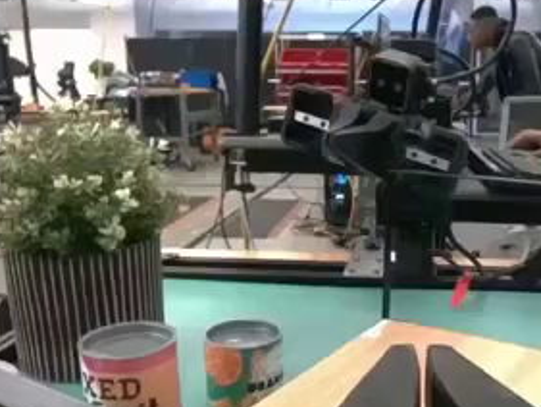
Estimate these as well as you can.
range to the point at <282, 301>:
732 mm
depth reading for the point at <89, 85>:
5058 mm
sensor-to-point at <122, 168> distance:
553 mm
